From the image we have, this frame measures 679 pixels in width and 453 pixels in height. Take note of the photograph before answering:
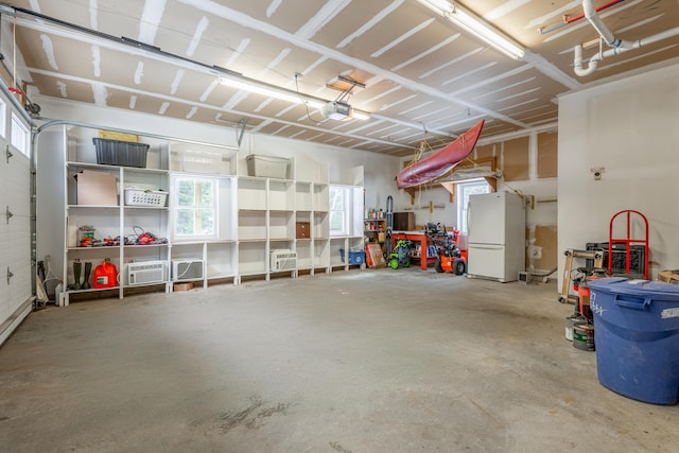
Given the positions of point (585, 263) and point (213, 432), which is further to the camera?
point (585, 263)

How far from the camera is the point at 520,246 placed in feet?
21.1

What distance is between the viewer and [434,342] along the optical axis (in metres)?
3.05

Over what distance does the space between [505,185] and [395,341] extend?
17.6 feet

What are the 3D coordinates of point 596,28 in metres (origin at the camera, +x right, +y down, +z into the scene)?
(2.31, -1.78, 2.88)

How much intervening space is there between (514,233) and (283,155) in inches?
199

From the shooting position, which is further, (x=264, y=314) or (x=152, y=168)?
(x=152, y=168)

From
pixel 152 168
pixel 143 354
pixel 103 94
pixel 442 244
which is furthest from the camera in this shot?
pixel 442 244

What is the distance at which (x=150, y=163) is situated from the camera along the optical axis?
18.5 feet

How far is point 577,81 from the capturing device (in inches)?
174

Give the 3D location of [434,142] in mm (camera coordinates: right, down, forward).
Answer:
(2299, -2029, 7770)

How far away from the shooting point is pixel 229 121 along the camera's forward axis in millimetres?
6062

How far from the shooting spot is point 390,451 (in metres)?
1.59

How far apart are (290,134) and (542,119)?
4.93 m

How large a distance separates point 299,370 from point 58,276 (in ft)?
15.1

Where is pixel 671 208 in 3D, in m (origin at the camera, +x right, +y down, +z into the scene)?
(4.21, -0.23, 4.08)

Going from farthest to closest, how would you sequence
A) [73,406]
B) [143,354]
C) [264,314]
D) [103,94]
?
1. [103,94]
2. [264,314]
3. [143,354]
4. [73,406]

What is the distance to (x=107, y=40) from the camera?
334cm

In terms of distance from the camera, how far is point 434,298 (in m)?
4.78

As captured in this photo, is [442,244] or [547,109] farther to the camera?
[442,244]

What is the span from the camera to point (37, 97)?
15.7 feet

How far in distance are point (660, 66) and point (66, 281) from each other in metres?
8.46

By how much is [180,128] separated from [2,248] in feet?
11.6
